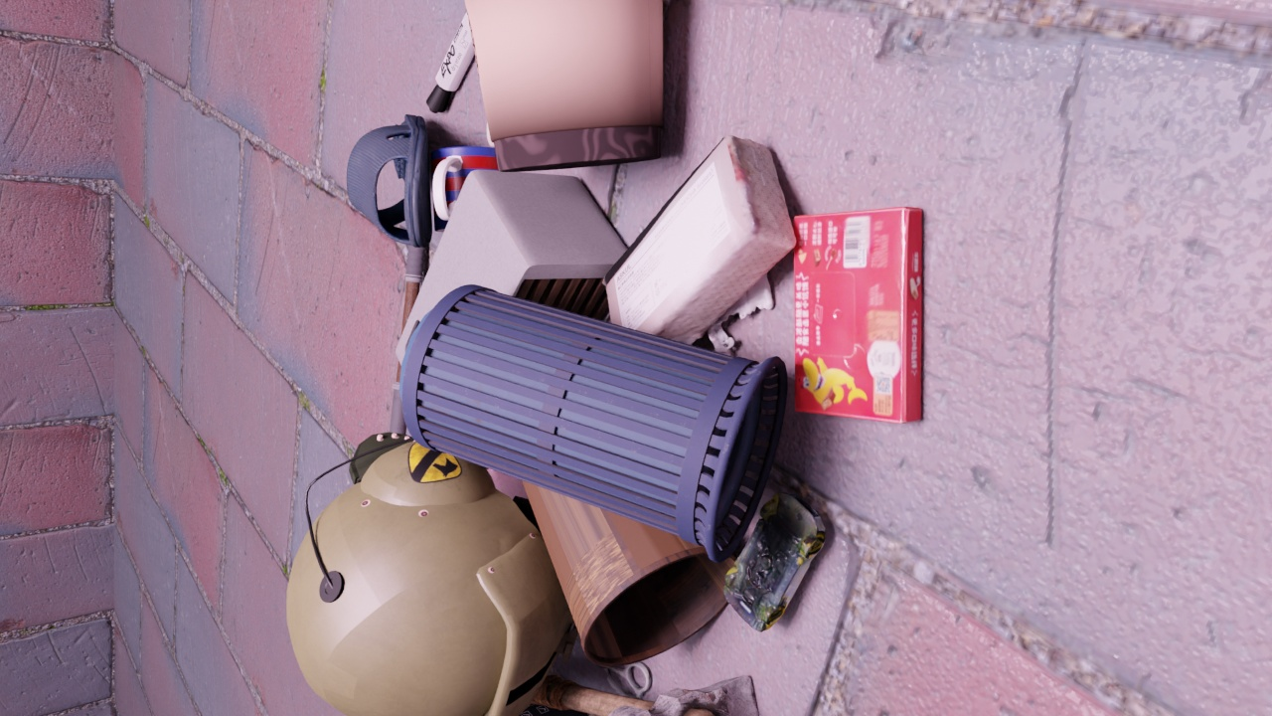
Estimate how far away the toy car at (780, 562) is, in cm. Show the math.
Opposite edges: (805, 505), (741, 617)
True span ≈ 9.2 cm
Apparent span = sqrt((805 - 741)^2 + (617 - 505)^2) = 129 px
Focal length ≈ 910 px
Depth = focal length * true span / apparent span = 910 * 9.2 / 129 = 64.9 cm
